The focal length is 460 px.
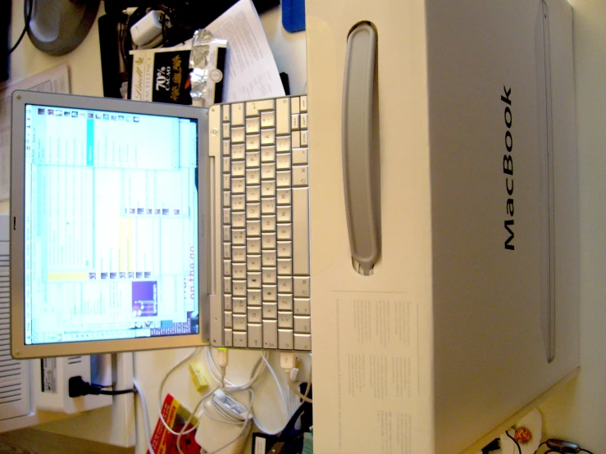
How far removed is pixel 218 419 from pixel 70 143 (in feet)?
1.54

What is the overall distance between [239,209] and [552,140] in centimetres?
41

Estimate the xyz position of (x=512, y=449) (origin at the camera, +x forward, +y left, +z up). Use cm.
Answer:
(59, -27, -28)

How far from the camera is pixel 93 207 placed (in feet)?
2.17

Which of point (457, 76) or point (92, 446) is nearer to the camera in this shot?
point (457, 76)

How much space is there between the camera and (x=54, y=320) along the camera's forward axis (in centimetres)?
65

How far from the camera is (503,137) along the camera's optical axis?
1.45 feet

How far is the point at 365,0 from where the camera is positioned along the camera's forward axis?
0.38 metres

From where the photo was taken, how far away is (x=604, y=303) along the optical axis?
1.91ft

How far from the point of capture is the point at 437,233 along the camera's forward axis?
0.35 m

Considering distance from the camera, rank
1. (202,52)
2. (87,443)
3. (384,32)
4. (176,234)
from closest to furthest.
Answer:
(384,32) < (176,234) < (202,52) < (87,443)

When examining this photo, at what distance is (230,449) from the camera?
2.41ft

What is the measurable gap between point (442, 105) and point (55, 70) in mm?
1051

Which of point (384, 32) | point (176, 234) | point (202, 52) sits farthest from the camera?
point (202, 52)

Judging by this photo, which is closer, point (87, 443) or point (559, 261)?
point (559, 261)

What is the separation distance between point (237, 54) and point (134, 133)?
0.24 meters

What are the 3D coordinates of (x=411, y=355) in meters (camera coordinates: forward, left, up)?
(0.36, -0.08, -0.10)

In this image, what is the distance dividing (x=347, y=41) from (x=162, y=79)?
0.59m

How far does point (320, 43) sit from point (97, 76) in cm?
81

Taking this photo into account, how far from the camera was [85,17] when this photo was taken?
1.03 meters

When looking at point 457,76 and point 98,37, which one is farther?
point 98,37

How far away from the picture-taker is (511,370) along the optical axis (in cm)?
44

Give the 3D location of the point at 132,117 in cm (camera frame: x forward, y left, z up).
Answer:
(67, 25, 16)
